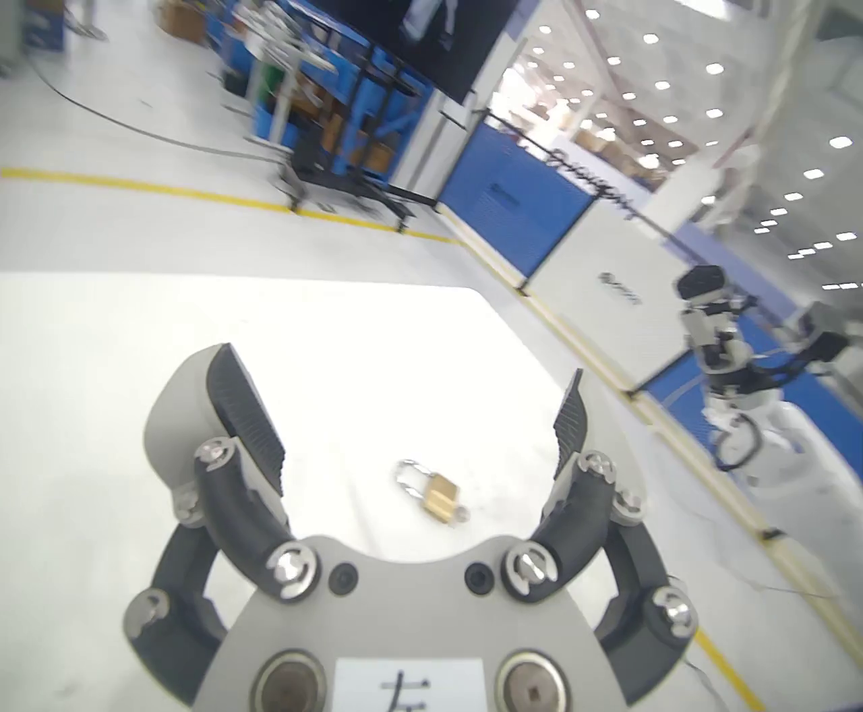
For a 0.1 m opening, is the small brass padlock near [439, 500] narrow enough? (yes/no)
yes
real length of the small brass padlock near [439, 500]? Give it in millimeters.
102 mm
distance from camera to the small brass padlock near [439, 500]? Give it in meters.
0.348 m
